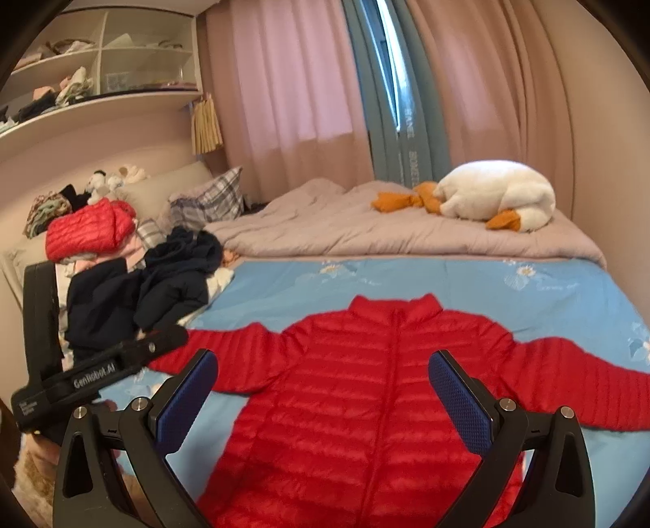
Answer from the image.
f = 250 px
Camera-to-point <308, 457> range?
25.5 cm
Camera-to-point <115, 212> range?
72.0 cm
Camera-to-point <383, 206> range?
102.0 cm
Camera-to-point <365, 413> range?
30.9 cm
Camera-to-point <149, 312> range?
60.2 cm
